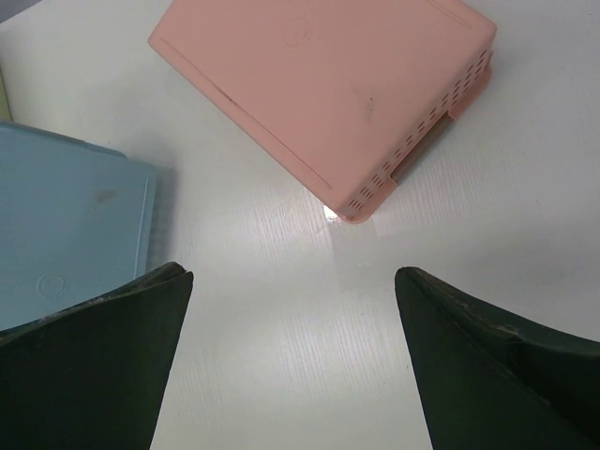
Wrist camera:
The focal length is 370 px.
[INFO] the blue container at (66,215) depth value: 13 inches.
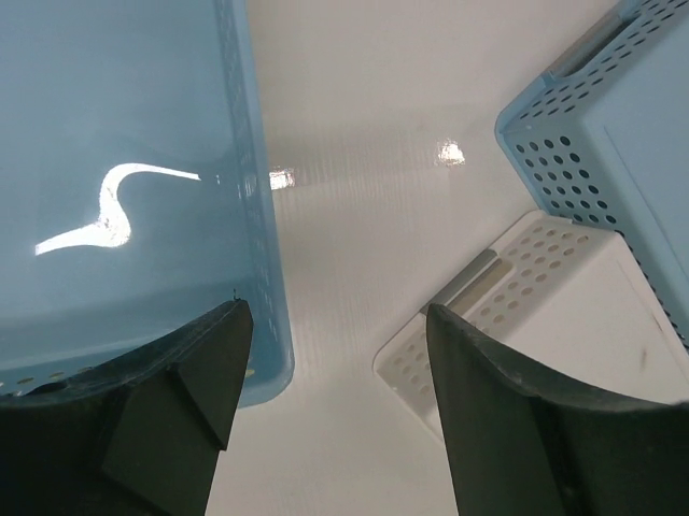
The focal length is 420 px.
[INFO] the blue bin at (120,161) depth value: 10 inches.
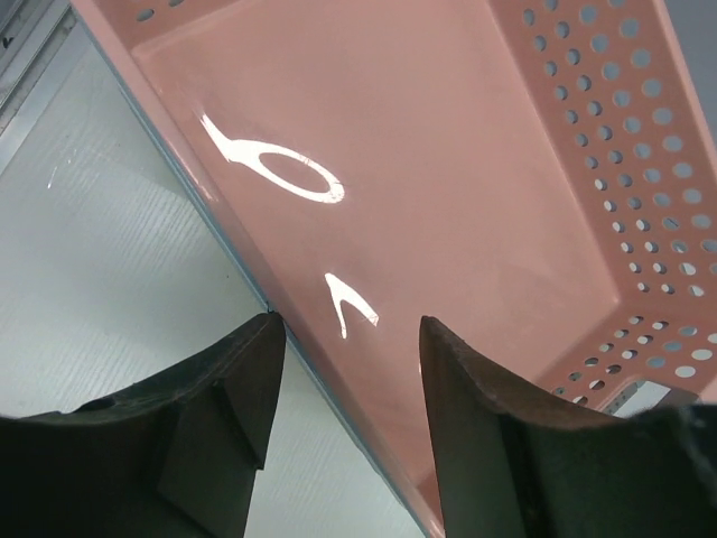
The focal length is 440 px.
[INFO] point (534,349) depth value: 12 inches.
